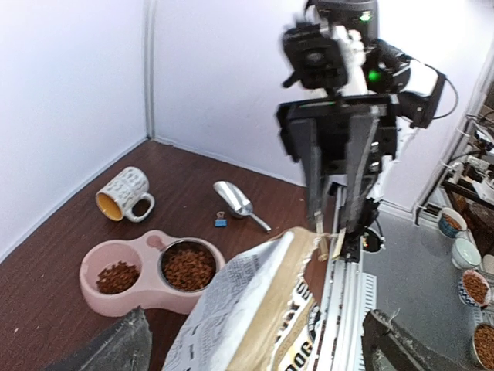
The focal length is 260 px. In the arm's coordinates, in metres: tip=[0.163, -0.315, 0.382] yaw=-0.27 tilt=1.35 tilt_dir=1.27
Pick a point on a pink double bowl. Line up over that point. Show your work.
Pink double bowl: at (151, 291)
Spot straight below the gripper: below the image
Error right in the image ~ -0.147 m
Error up in the image ~ 0.183 m
Image right, in the arm's axes = (cos(yaw), sin(yaw)) = (cos(-0.27), sin(-0.27)) = (0.964, -0.267)
Image up, in the arm's axes = (-sin(yaw), cos(yaw)) = (0.267, 0.964)
Move = error right * image right + error up * image up = -0.147 * (0.964, -0.267) + 0.183 * (0.267, 0.964) = (-0.093, 0.216) m
New position = tip + move = (0.163, -0.315) + (-0.093, 0.216) = (0.070, -0.099) m
Distance to move = sqrt((-0.093)**2 + 0.216**2) = 0.235 m
Lined up to begin with (within 0.02 m)? 0.235 >= 0.02, so no
